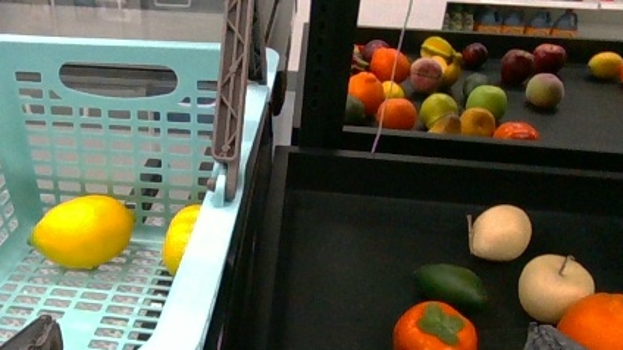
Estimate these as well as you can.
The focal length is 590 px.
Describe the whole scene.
A light teal plastic basket on the left holds yellow, lemon-like fruit, and a black bin beside it holds a persimmon, pale round fruits, a dark green fruit and an orange one. Behind the bin, another dark surface holds a pile of mixed fruit in red, orange, green and yellow. A shelf with a row of containers is partly visible at the top right.

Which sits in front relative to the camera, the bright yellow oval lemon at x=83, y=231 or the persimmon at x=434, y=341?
bright yellow oval lemon

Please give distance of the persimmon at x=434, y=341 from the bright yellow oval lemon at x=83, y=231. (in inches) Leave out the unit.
14.8

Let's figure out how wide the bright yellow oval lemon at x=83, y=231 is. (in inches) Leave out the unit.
2.7

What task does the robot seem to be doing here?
It seems to be sorting or moving fruit between a black bin and a light teal basket.

